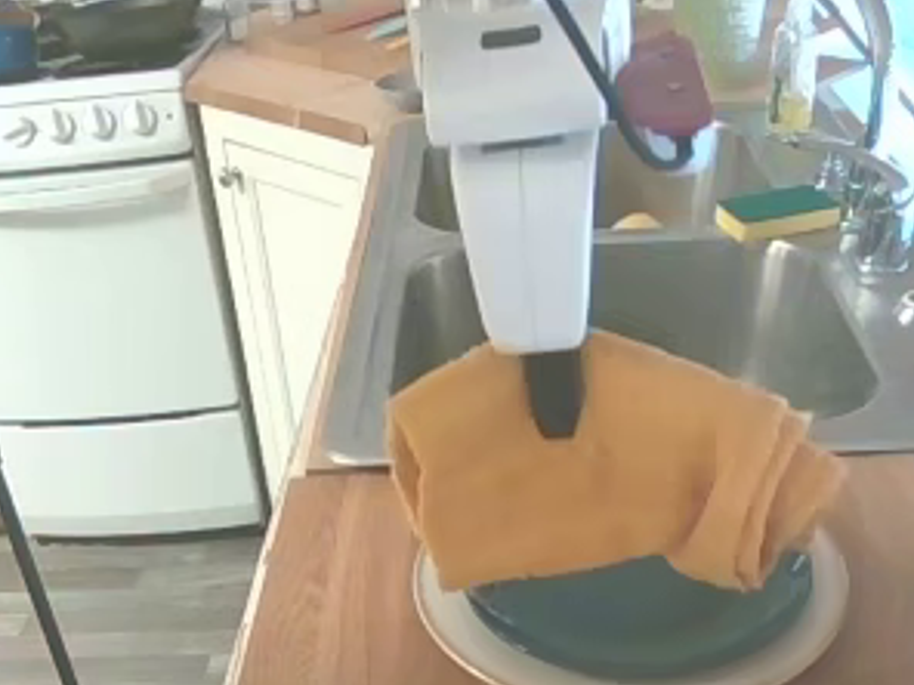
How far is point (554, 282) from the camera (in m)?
0.441
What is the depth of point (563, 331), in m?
0.453
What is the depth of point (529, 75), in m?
0.420
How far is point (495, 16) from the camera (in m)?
0.442
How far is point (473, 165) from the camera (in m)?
0.433
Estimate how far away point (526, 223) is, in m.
0.432
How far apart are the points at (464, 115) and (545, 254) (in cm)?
5.7
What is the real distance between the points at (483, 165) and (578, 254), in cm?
4.7
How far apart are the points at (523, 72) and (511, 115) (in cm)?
1.7
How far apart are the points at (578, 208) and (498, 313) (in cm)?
4.9
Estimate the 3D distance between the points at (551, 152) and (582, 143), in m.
0.011
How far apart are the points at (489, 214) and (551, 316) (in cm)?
4.5
